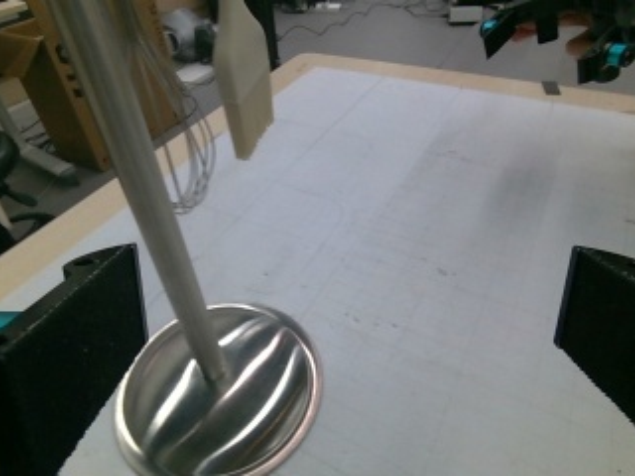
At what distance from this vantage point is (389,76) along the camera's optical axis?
0.69 metres

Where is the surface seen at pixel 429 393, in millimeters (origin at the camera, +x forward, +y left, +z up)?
(299, -77, -108)

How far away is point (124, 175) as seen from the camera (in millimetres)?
185

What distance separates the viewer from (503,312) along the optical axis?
1.136 ft

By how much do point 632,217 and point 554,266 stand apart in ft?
0.38

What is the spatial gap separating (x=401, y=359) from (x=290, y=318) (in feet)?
0.31

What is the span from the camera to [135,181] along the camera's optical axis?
187 millimetres

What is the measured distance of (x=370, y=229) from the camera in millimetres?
428

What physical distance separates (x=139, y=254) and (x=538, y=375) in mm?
358

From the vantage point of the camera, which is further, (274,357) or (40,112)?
(40,112)

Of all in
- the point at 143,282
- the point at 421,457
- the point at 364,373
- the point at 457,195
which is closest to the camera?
the point at 421,457

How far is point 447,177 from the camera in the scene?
0.48 meters

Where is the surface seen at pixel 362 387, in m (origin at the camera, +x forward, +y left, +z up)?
(0.305, -0.031, -0.106)

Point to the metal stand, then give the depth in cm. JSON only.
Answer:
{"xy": [147, 187], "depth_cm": 19.2}

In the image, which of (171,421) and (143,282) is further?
(143,282)

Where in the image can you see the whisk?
(189, 165)

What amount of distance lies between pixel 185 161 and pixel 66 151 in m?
1.48

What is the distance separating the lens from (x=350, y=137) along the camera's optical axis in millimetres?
559

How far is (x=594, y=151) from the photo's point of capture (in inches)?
19.99

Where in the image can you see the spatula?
[245,84]
